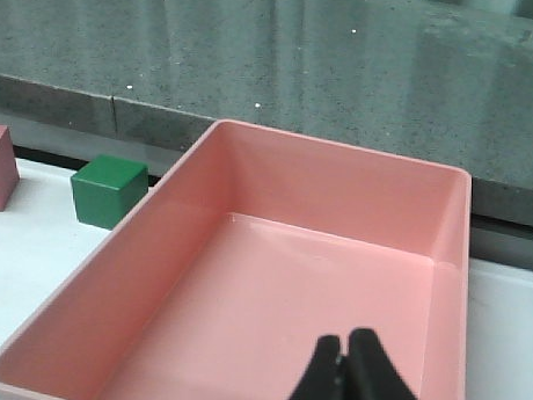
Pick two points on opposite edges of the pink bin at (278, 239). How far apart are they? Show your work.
Real size ≈ 25.2 cm
Edge pixels: (36, 311), (465, 323)
Size in pixels = √((465 − 36)² + (323 − 311)²) = 429 px
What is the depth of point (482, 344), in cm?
48.7
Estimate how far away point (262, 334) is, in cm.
45.4
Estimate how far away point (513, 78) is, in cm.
77.1
